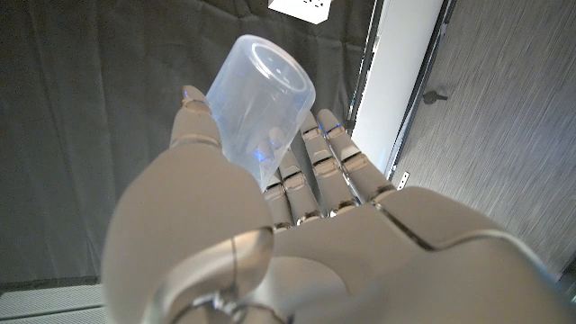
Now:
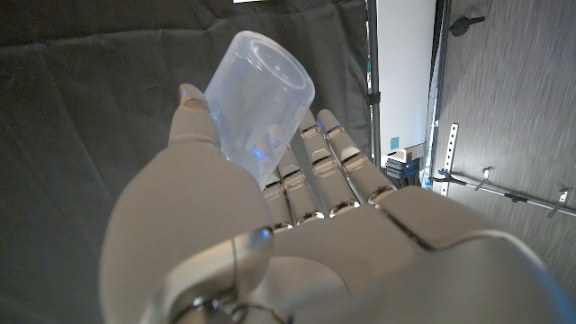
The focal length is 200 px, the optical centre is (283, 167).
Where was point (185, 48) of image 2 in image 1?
[218, 25]
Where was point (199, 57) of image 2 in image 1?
[227, 36]
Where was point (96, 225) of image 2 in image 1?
[83, 143]
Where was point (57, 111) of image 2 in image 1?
[86, 29]
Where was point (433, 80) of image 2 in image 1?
[401, 132]
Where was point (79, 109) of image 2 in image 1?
[108, 36]
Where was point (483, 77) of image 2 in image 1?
[435, 143]
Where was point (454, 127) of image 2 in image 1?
[406, 175]
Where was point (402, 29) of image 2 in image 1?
[389, 81]
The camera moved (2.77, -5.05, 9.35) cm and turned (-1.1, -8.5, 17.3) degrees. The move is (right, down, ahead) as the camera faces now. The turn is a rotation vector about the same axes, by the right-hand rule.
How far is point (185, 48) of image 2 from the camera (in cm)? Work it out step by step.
Same point in image 1: (218, 25)
Lens distortion: small, but non-square pixels can throw off triangulation
Estimated depth ≈ 41.4 cm
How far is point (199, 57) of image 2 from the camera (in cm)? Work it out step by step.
Same point in image 1: (227, 36)
Lens distortion: small, but non-square pixels can throw off triangulation
Estimated depth ≈ 42.4 cm
